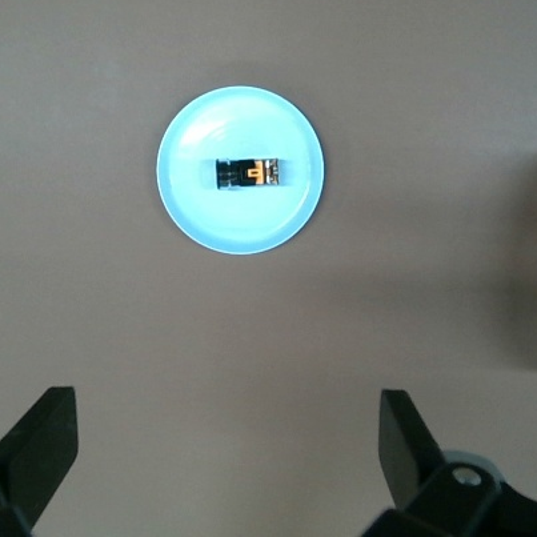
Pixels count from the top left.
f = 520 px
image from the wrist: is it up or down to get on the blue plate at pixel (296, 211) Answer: up
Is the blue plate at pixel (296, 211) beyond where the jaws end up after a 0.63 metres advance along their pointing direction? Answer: no
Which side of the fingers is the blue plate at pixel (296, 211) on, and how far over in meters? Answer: 0.051 to the right
